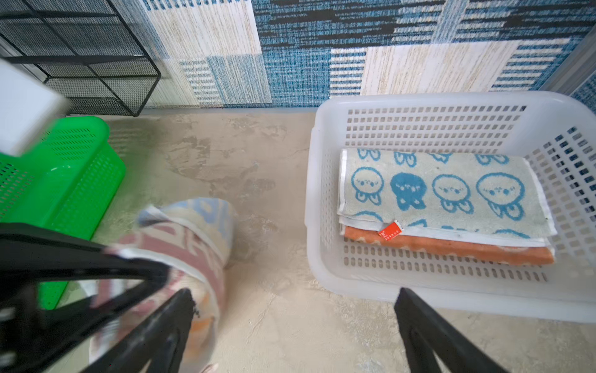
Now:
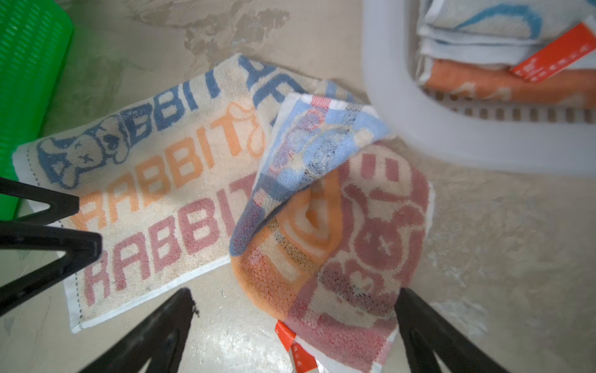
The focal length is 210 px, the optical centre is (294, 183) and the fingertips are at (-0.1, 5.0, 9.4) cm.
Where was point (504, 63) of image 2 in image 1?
[374, 230]
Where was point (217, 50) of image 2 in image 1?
[231, 199]
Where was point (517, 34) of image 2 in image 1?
[375, 220]
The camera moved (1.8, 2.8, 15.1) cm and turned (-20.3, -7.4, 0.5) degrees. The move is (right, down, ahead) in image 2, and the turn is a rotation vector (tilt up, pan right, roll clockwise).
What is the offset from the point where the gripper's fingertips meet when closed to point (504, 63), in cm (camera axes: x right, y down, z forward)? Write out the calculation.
In image 1: (374, 230)
Lens distortion: small
Corrected for the turn = (374, 230) rotated by (20.3, 7.4, -0.5) degrees = (406, 154)
Disparity in x = 406 - 504 = -98 px
Pixels from centre = 406 - 294 = 112 px
Depth = (focal length × move right - pixels from centre × move ahead) / disparity = (210 × 1.8 - 112 × 15.1) / (-98) = (378 - 1691.2) / (-98) = -1313.2 / (-98) = 13.4 cm
Right of the camera ≈ 13.5 cm
Down from the camera ≈ -7.2 cm
From the fingertips = (right, down, depth) - fingertips = (13.5, -7.2, 13.4) - (-0.1, 5.0, 9.4) = (13.6, -12.2, 4.0) cm
Between the fingers? no
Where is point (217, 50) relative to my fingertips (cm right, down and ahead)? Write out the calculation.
In image 1: (231, 199)
Lens distortion: small, but non-square pixels can throw off triangulation
Estimated depth ≈ 23.3 cm
Right of the camera ≈ -8.5 cm
Down from the camera ≈ -13.8 cm
From the fingertips = (right, down, depth) - fingertips = (-8.5, -13.8, 23.3) - (-0.1, 5.0, 9.4) = (-8.4, -18.8, 13.9) cm
Between the fingers? no
